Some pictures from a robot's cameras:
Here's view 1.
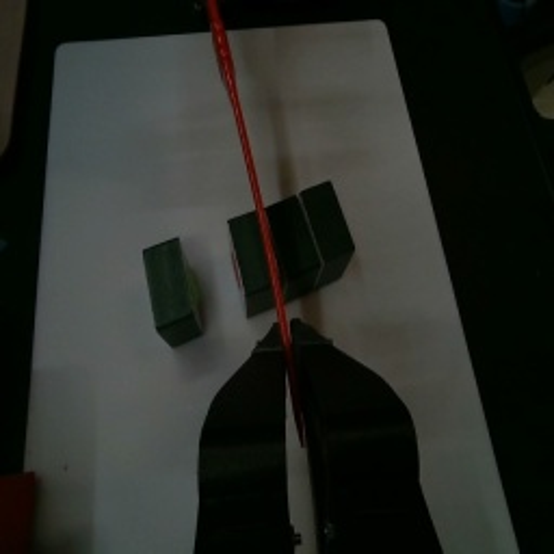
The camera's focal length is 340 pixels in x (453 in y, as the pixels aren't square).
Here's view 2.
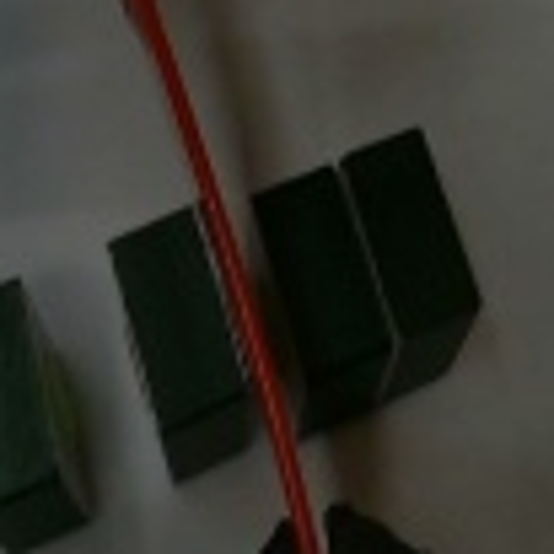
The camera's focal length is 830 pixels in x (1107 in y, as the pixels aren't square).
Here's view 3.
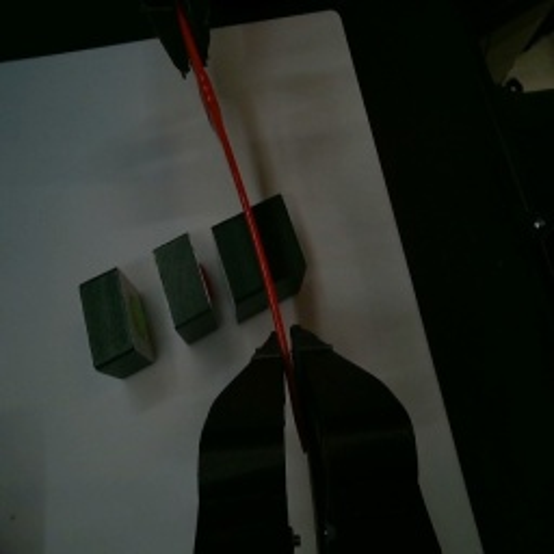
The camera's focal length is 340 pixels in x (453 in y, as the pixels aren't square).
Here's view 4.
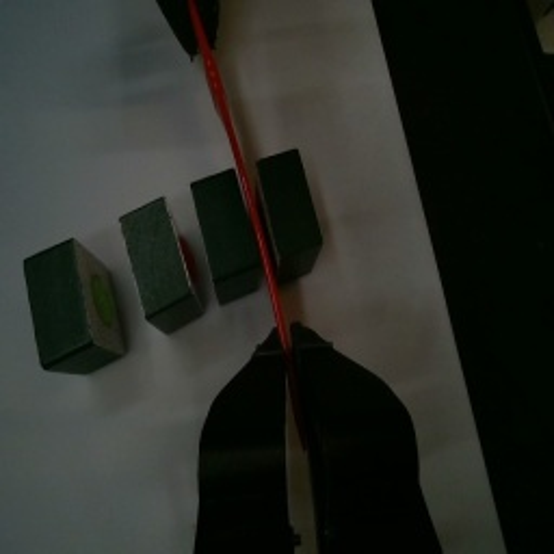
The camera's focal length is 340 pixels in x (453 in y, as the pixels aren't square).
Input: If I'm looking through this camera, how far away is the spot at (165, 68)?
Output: 0.189 m.
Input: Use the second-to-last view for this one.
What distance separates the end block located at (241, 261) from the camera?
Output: Roughly 0.178 m from the viewpoint.
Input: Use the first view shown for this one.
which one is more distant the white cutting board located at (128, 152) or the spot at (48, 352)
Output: It would be the white cutting board located at (128, 152).
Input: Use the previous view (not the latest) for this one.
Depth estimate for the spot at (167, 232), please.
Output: Depth: 0.213 m.
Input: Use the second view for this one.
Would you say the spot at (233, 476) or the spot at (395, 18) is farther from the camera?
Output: The spot at (395, 18) is deeper.
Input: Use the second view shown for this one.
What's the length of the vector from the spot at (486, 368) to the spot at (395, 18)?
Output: Somewhere around 0.081 m.
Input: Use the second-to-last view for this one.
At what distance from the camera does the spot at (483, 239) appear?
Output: The depth is 0.225 m.
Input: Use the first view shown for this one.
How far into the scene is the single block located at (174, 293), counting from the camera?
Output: About 0.173 m from the camera.
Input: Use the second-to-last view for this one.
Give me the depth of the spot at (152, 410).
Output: That's 0.187 m.
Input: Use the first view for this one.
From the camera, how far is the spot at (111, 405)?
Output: The spot at (111, 405) sits about 0.188 m away.
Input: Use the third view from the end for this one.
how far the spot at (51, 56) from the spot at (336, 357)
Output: It's about 0.110 m.
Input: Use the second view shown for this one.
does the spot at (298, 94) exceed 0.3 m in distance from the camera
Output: No
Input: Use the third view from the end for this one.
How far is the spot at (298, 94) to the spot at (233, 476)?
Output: Close to 0.082 m.
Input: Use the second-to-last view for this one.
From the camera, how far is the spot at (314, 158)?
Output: About 0.231 m.
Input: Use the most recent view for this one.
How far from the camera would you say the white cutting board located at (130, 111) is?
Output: Approximately 0.183 m.
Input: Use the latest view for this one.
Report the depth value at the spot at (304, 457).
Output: That's 0.151 m.
